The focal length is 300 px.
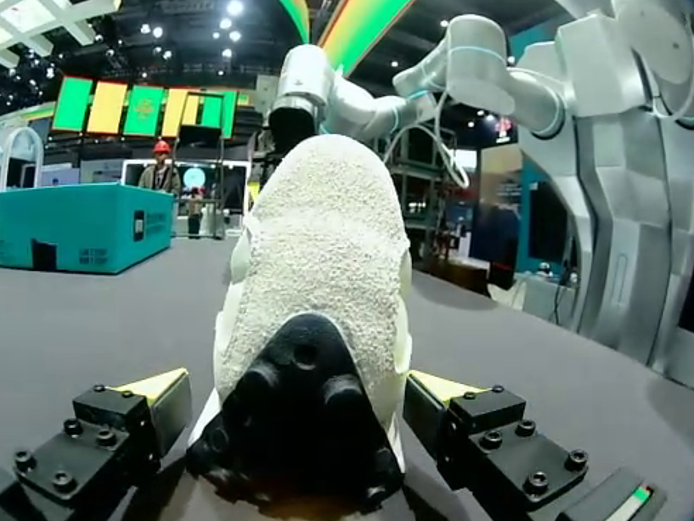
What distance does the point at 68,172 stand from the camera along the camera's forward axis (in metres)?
3.33

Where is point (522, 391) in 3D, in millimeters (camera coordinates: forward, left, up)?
(177, -132, -94)

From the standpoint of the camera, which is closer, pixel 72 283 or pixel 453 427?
pixel 453 427

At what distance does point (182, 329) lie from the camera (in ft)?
0.73

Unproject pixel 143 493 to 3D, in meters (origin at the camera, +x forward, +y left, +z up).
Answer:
(0.065, 0.072, -0.087)

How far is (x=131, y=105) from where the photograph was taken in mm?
3783

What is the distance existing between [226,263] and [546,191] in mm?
1348

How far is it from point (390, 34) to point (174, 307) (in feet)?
18.01

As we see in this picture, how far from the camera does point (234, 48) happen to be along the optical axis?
424.0 cm

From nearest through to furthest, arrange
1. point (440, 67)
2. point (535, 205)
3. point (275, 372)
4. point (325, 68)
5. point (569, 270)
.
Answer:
point (275, 372) → point (325, 68) → point (440, 67) → point (569, 270) → point (535, 205)

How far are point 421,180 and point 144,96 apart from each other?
4.93 meters

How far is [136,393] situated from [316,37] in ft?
19.55

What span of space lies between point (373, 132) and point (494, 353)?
2.029 ft

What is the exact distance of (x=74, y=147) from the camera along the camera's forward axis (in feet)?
11.11

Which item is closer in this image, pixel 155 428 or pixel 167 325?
pixel 155 428

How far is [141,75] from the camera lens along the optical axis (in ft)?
13.14

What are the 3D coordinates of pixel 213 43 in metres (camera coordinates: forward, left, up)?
(3.980, 2.272, 4.022)

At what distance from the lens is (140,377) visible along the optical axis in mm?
140

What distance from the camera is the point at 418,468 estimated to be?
0.355 feet

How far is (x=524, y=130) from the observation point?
0.60 metres

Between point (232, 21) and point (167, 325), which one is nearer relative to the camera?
point (167, 325)

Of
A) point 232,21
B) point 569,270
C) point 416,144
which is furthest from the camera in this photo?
point 232,21

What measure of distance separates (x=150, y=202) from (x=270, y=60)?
567.1cm
